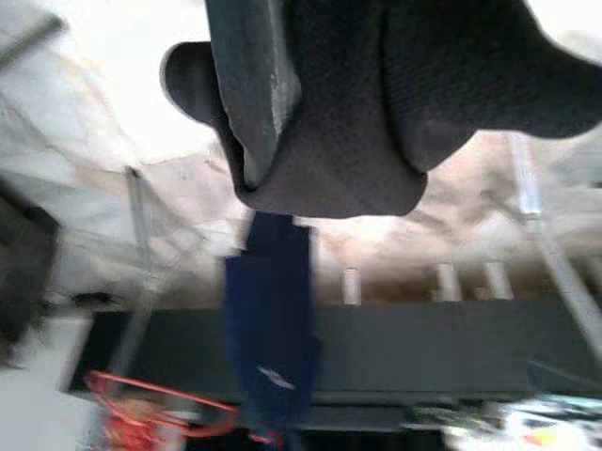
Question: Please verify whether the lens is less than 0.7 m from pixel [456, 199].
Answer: no

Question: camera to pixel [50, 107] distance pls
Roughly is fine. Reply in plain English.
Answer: Depth: 1.0 m.

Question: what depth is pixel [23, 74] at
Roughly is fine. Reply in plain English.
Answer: The depth is 0.9 m.

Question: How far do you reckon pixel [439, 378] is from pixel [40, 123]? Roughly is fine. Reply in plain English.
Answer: The distance is about 1.4 m.

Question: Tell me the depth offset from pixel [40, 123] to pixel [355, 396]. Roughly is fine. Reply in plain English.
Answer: Around 0.3 m, I think.

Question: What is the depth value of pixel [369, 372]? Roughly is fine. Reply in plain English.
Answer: Its depth is about 1.3 m.

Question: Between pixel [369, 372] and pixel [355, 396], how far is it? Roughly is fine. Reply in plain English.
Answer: The distance is about 0.1 m.

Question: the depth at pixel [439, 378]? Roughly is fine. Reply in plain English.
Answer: Around 1.3 m.

